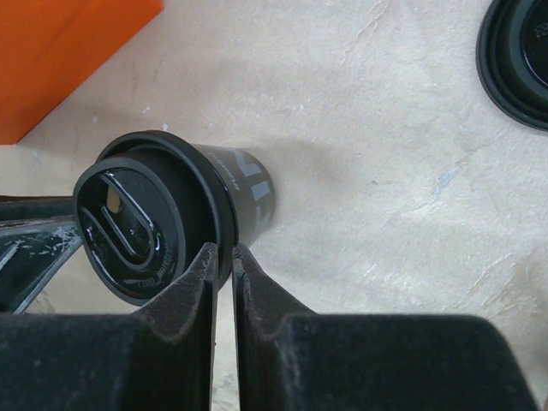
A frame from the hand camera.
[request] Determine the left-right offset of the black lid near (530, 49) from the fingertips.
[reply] 136 mm to the right.
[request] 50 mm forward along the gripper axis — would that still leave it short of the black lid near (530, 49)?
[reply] Yes.
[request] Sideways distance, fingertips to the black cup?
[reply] 22 mm to the left.
